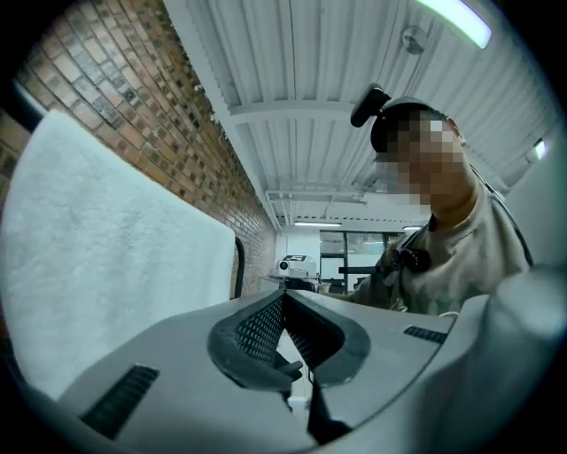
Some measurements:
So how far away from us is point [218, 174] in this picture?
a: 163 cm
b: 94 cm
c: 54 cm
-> b
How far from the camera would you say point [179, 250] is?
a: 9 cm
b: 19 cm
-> b
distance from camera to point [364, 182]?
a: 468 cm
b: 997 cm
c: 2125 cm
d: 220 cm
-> d
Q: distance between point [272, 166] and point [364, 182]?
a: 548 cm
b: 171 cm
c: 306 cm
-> b
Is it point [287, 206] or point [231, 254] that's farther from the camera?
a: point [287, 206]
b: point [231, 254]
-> a
